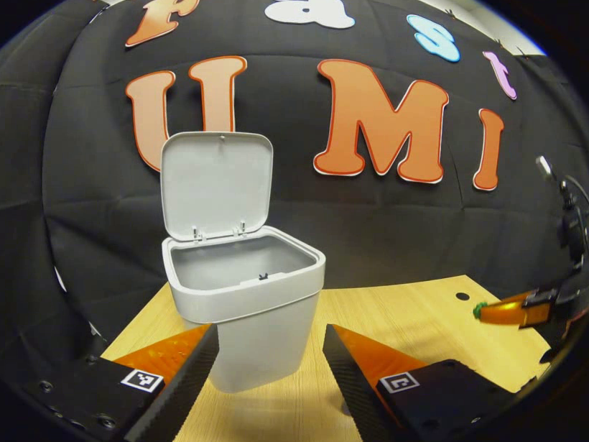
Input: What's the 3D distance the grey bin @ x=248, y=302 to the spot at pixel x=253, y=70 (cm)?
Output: Looks like 51.2 cm.
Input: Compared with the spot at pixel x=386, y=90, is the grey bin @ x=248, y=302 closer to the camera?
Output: yes
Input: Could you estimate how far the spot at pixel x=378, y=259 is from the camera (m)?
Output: I'd estimate 0.620 m.
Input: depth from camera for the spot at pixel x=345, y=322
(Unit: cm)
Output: Estimated at 49.7 cm.
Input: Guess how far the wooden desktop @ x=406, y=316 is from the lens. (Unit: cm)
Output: 49.7 cm from the camera.
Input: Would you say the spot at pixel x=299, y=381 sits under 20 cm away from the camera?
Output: no
